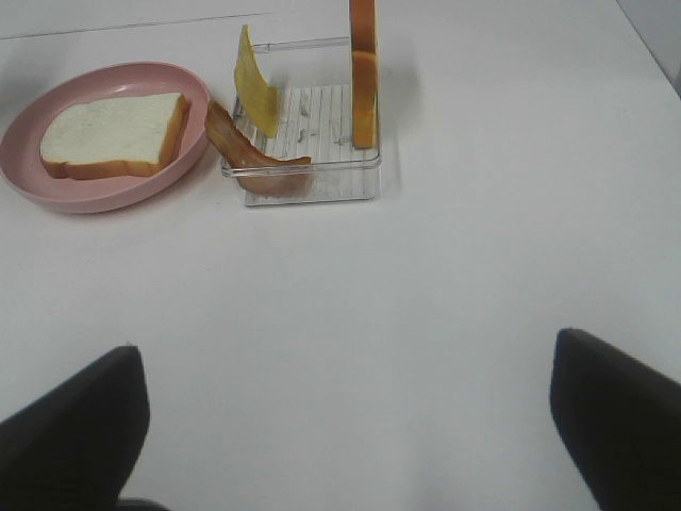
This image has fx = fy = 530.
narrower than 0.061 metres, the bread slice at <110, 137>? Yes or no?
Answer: no
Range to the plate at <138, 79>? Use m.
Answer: approx. 0.589 metres
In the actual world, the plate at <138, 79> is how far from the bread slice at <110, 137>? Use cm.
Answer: approx. 11.2 centimetres
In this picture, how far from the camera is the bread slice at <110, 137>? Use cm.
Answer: approx. 50.9 centimetres
